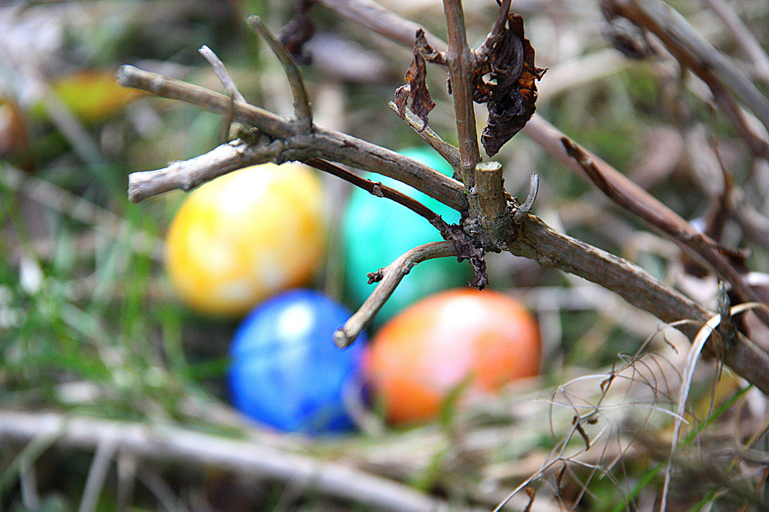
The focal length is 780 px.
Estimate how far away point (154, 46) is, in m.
0.341
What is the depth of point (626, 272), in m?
0.126
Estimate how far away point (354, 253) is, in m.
0.254
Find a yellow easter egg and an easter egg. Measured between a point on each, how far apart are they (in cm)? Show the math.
Yellow easter egg: pixel (246, 238), depth ≈ 24.3 cm
Easter egg: pixel (450, 351), depth ≈ 22.3 cm
Offset in the image plane ≈ 7.0 cm
Depth offset = 24.3 − 22.3 = 2.0 cm
Distance = √(offset in the image plane² + depth offset²) = √(7.0² + 2.0²) = 7.3 cm
